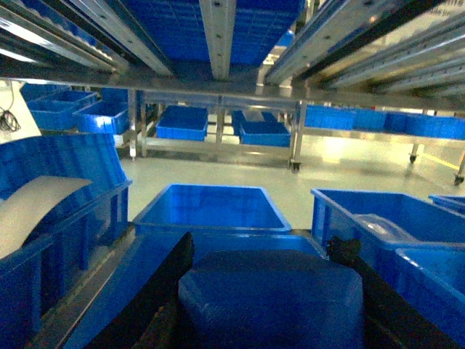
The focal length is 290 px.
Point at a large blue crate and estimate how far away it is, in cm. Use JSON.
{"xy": [184, 207], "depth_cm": 98.3}
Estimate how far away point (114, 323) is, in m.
0.062
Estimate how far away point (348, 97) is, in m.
0.847
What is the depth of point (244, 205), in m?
0.986
